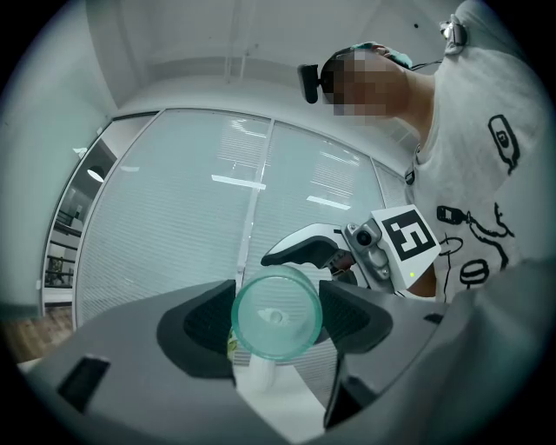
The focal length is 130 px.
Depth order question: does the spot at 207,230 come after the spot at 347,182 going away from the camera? no
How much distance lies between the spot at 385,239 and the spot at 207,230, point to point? 25.4 inches
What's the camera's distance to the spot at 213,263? 21.2 inches
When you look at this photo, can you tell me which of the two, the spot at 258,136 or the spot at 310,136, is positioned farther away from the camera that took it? the spot at 310,136
